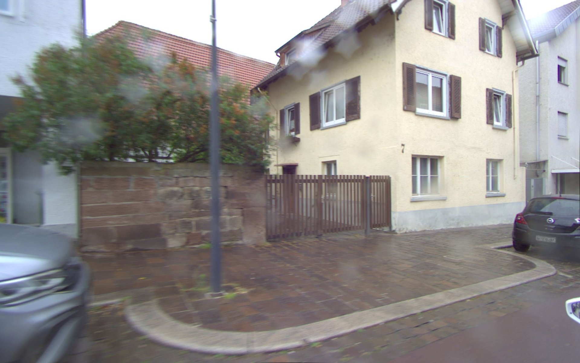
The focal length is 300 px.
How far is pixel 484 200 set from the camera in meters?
12.3

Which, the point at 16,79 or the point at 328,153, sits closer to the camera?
the point at 16,79

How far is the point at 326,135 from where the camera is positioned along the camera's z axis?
40.3 feet

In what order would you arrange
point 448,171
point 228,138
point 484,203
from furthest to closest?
1. point 484,203
2. point 448,171
3. point 228,138

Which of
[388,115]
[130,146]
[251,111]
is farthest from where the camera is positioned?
[388,115]

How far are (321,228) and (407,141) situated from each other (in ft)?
13.7

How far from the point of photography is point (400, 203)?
9741 mm

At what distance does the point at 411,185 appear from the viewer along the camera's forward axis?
10.9m

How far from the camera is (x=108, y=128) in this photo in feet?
17.9

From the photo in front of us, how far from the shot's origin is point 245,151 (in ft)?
23.2

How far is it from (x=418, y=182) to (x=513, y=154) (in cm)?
936

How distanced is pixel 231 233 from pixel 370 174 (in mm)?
5653

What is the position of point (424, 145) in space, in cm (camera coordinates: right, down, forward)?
(459, -125, 1031)

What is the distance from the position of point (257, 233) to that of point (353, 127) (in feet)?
19.5

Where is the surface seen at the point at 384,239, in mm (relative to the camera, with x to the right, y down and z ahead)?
(2965, 1721, 9546)

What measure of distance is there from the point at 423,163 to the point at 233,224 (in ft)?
25.6

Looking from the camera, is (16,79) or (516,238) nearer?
(16,79)

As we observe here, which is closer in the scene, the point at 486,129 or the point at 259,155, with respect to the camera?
the point at 259,155

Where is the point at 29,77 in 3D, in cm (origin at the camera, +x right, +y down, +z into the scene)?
(-432, -168, 489)

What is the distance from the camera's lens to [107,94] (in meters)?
4.90

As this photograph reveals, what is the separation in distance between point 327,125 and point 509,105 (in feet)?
27.6

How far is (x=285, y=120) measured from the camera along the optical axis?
1507 centimetres

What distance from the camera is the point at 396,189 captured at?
9.61m
